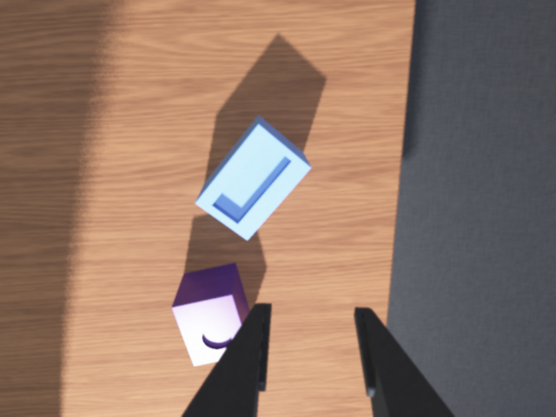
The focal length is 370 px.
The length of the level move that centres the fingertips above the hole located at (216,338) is 5.4 inches.
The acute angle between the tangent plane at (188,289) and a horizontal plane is 90°.
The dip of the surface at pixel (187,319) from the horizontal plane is 0°.
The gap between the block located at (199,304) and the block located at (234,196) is 1.8 inches.
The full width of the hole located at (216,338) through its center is 1.0 inches.
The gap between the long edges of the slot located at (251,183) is 0.9 inches.
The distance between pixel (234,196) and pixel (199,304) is 3.5 inches.
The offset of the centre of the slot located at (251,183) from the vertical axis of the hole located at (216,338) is 5.2 inches.
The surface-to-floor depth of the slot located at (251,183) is 0.3 inches.
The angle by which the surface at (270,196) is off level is 0°.
